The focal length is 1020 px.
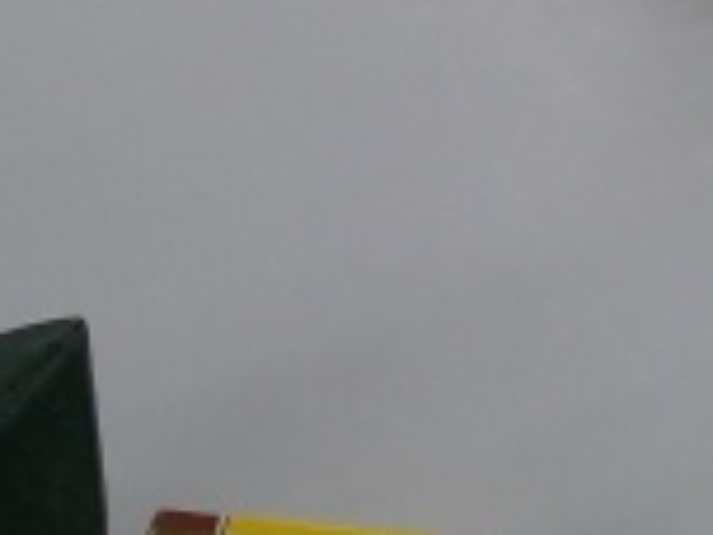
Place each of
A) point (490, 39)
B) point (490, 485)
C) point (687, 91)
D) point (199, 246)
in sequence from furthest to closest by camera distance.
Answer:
point (490, 39) > point (687, 91) > point (199, 246) > point (490, 485)

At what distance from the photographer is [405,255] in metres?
0.241

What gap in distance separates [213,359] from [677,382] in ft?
0.326

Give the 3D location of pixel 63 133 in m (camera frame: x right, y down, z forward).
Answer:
(-0.079, -0.036, 0.284)

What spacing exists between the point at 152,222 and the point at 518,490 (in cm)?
11.6

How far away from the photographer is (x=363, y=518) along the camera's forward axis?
0.630 feet

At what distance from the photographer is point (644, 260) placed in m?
0.234

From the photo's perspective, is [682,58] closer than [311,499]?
No

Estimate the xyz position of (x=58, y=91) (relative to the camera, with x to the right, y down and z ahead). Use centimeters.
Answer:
(-8.4, -5.0, 29.8)

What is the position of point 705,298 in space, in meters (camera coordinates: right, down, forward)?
(0.079, 0.007, 0.225)

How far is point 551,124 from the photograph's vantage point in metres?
0.272

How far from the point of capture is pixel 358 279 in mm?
237

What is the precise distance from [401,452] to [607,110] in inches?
4.85

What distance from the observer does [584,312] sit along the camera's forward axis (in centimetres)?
22.5

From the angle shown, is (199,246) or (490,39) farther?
(490,39)

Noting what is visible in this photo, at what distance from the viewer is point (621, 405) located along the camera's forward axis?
0.674ft

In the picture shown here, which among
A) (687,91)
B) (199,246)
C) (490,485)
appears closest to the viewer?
(490,485)

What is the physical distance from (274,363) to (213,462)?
27mm

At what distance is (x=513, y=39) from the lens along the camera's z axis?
0.989ft

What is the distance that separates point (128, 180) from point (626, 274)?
0.419 ft

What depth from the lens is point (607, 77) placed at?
28.5 cm

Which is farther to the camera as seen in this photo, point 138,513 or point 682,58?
point 682,58
